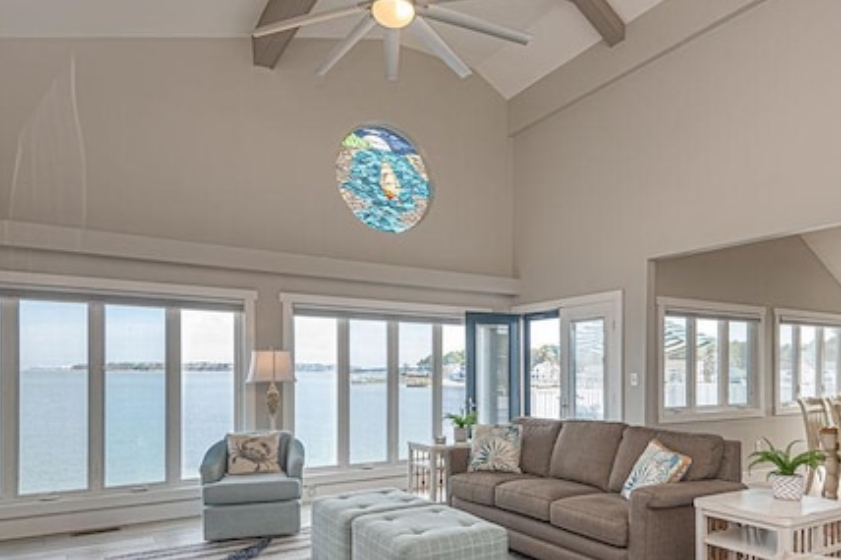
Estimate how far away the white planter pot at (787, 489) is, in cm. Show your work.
Opposite edges: (768, 482), (806, 482)
True size ≈ 18.8 cm
Apparent size = 806 - 768 = 38 px
Focal length ≈ 600 px
Depth = focal length × true size / apparent size = 600 × 18.8 / 38 = 296.8 cm
